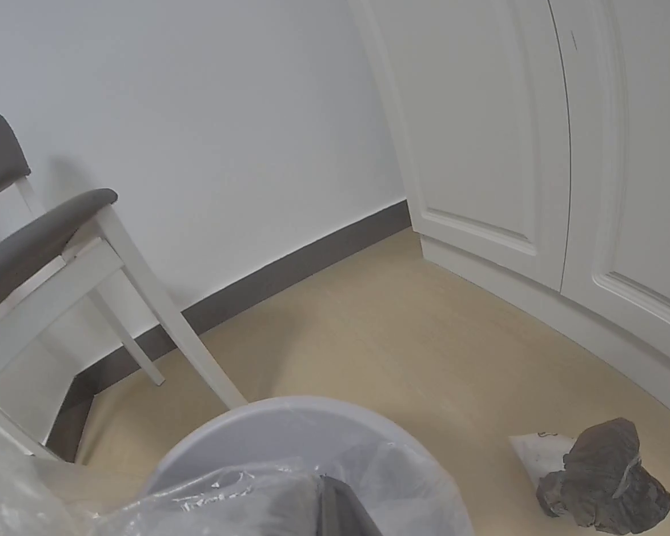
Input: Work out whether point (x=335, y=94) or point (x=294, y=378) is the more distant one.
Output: Point (x=335, y=94)
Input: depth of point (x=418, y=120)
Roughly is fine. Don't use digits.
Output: Fifty-five centimetres
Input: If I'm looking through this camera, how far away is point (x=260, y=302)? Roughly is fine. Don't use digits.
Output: Eighty-six centimetres
